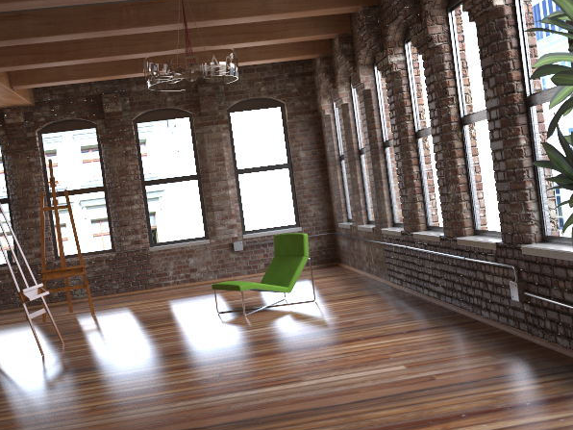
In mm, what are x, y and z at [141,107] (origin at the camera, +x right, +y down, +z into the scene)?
(-2263, -1687, 13434)

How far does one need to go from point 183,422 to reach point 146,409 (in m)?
0.56

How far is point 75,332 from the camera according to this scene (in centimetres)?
983

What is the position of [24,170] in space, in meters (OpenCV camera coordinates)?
(-4.03, -0.68, 13.27)

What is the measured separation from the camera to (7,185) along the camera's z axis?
1339 centimetres

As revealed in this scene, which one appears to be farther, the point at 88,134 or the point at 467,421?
the point at 88,134

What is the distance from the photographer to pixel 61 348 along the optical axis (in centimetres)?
872

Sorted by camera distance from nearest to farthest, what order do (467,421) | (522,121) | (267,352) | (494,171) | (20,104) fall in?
(467,421) → (522,121) → (494,171) → (267,352) → (20,104)

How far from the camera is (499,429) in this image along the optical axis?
13.5 feet

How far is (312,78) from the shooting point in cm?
1373

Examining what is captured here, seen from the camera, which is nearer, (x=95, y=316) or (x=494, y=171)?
(x=494, y=171)

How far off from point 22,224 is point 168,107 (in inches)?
114

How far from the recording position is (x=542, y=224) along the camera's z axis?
236 inches

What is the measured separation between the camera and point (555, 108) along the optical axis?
5.58m

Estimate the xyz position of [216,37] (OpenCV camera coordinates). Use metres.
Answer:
(-0.83, -2.12, 10.24)

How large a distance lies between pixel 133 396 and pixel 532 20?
12.5 ft

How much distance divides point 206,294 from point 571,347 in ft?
23.5

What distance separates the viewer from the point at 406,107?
891 cm

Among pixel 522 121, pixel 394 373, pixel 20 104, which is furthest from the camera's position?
pixel 20 104

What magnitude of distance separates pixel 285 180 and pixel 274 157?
41 centimetres

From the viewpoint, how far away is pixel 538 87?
19.2 ft

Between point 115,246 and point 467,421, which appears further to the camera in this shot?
point 115,246

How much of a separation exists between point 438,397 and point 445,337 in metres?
1.78
